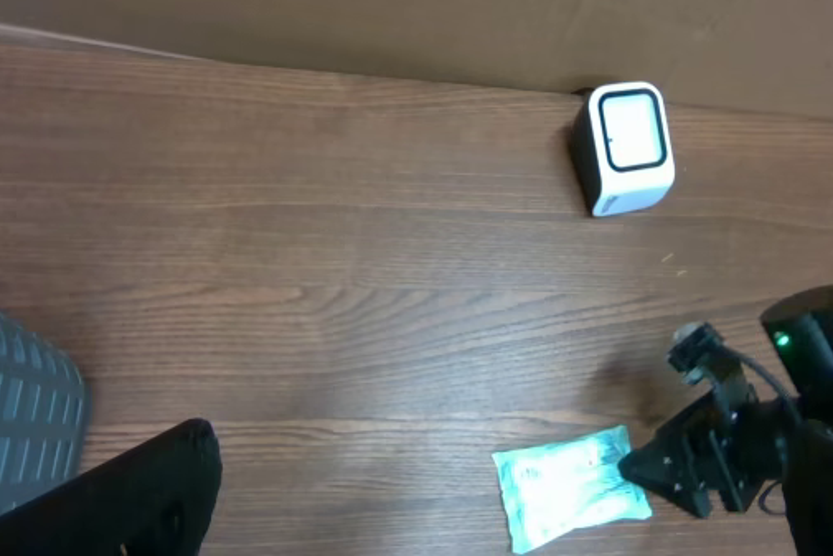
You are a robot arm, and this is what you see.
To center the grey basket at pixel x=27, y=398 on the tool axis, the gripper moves 0.304 m left and 0.160 m down.
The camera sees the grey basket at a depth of 0.345 m.
